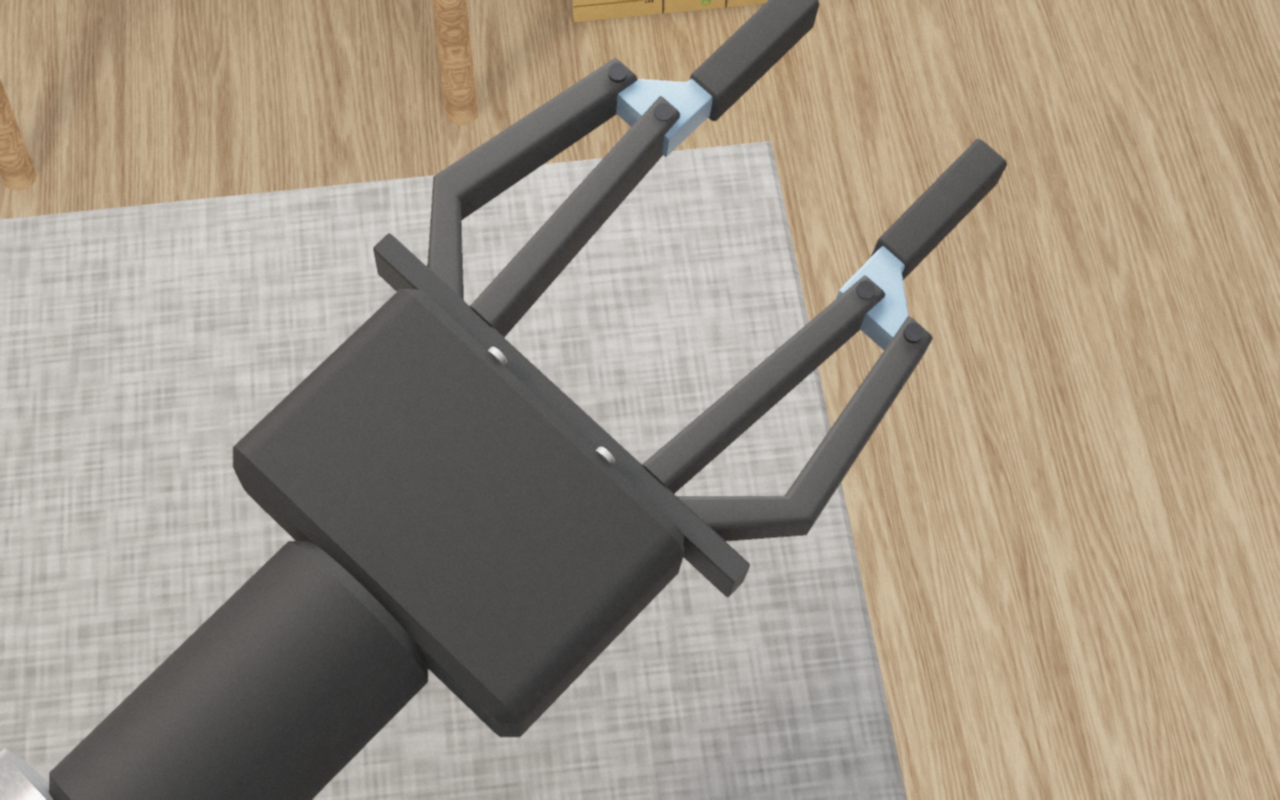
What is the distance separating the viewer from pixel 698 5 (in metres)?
1.94

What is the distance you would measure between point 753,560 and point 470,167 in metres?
0.16

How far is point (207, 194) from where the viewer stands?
183.6 centimetres

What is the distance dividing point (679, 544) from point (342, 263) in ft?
0.75

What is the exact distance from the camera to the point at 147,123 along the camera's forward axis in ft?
6.17

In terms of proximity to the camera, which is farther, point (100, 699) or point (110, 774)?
point (100, 699)

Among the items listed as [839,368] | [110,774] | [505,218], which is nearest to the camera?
[110,774]

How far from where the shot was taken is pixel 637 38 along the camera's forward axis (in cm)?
193.0

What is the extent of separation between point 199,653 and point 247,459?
45mm

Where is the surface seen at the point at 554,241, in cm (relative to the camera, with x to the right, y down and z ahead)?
(-2.0, -3.7, 50.7)

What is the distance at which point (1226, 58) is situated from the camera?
1.91 metres

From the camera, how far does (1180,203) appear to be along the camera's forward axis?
182.4 cm

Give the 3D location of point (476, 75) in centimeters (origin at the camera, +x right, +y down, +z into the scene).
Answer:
(-14.4, -28.5, 190.7)

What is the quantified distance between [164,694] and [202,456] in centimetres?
18.2

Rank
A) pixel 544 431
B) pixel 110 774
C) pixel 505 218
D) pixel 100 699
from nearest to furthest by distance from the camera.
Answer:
pixel 110 774 < pixel 544 431 < pixel 100 699 < pixel 505 218

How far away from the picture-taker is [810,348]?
0.50 meters

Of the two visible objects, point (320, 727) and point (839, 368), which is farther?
point (839, 368)

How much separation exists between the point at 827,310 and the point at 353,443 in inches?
4.48

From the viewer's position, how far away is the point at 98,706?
59.3cm

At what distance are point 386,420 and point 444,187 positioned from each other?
0.06 meters

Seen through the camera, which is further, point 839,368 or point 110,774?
point 839,368

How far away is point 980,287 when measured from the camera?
1.78 m

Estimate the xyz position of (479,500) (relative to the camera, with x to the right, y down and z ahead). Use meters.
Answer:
(-0.036, 0.022, 0.481)
